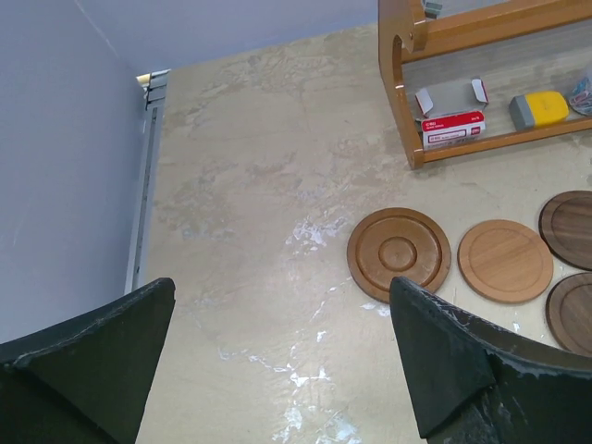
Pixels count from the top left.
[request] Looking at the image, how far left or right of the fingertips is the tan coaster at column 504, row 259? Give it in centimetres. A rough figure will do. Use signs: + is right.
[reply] 22
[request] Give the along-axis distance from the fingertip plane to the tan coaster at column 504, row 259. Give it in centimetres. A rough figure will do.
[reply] 14
